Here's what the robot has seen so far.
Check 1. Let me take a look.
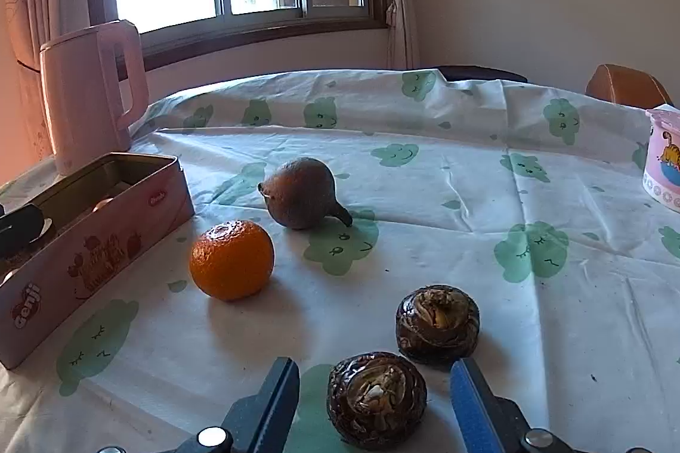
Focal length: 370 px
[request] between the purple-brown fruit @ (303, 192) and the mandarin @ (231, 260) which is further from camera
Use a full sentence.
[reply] When the purple-brown fruit @ (303, 192) and the mandarin @ (231, 260) are compared by camera distance, the farther is the purple-brown fruit.
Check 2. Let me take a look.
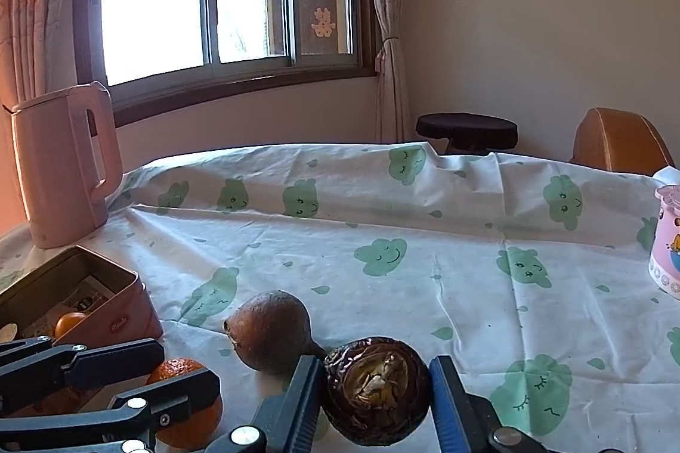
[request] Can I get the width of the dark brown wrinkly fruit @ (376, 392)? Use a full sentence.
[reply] Edge to edge, the dark brown wrinkly fruit @ (376, 392) spans 3.3 centimetres.
